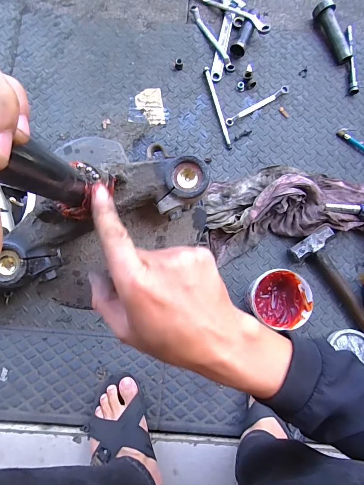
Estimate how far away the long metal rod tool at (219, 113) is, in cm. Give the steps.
Edges: (205, 67), (230, 149)
Real size parallel to the image plane ≈ 22.5 cm
Size in pixels = √((230 - 205)² + (149 - 67)²) = 86 px
Focal length ≈ 300 px
Distance from the camera = focal length × real size / size in pixels = 300 × 22.5 / 86 = 78.5 cm
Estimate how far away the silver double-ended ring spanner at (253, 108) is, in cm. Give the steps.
Edges: (225, 124), (289, 87)
Real size parallel to the image plane ≈ 19.2 cm
Size in pixels = √((289 - 225)² + (124 - 87)²) = 74 px
Distance from the camera = focal length × real size / size in pixels = 300 × 19.2 / 74 = 77.8 cm
